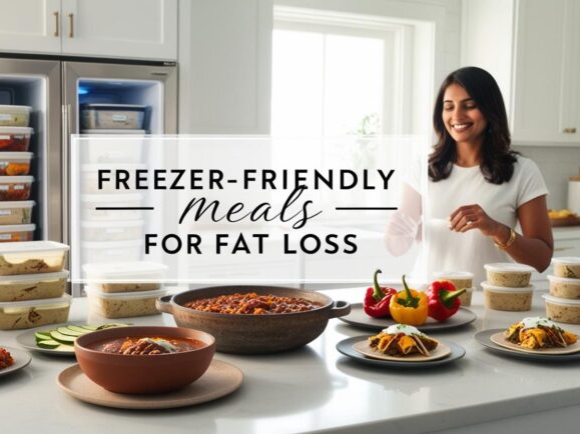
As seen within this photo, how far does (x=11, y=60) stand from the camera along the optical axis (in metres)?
3.15

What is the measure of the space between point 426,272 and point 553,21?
100 inches

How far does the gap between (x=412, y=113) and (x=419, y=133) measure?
0.46 feet

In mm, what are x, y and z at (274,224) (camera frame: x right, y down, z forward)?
(-38, 19, 1973)

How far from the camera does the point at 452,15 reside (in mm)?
4989

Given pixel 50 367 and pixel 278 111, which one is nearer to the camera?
pixel 50 367

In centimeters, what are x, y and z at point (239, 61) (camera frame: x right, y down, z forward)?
(-26, -82, 407)

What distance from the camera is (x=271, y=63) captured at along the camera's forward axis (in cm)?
416

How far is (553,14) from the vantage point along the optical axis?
4.81 m

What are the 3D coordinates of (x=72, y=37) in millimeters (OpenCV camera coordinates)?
(-932, -772, 3288)

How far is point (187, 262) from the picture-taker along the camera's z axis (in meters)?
2.04

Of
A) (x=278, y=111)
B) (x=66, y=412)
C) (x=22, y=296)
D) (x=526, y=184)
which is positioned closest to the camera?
(x=66, y=412)

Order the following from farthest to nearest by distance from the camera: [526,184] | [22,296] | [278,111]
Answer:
[278,111] > [526,184] > [22,296]

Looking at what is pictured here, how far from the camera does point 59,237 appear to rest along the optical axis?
3.32 metres

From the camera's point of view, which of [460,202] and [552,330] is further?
[460,202]

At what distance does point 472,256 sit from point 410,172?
40 cm

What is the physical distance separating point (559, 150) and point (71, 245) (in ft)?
11.6

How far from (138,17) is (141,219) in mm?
920

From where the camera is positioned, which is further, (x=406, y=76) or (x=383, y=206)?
(x=406, y=76)

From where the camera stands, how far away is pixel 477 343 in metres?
1.84

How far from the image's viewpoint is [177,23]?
353cm

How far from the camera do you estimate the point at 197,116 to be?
13.0ft

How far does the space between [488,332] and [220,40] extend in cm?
261
